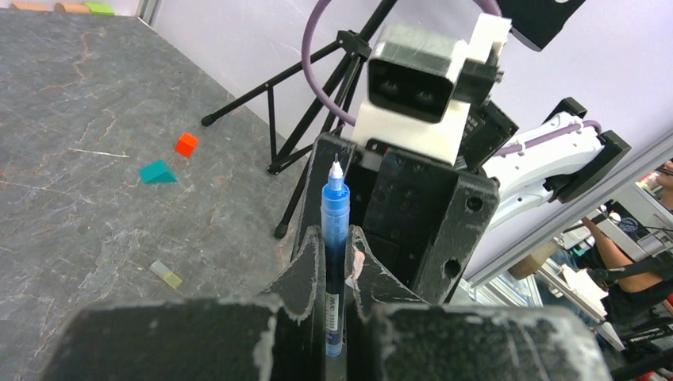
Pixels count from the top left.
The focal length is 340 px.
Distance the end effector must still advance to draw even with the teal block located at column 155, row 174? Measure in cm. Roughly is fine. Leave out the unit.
25
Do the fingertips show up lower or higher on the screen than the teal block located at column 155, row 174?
lower
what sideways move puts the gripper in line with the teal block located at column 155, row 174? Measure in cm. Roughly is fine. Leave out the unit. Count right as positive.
-26
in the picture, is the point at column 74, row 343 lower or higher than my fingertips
lower
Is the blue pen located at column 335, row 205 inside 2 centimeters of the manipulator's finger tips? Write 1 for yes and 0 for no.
0
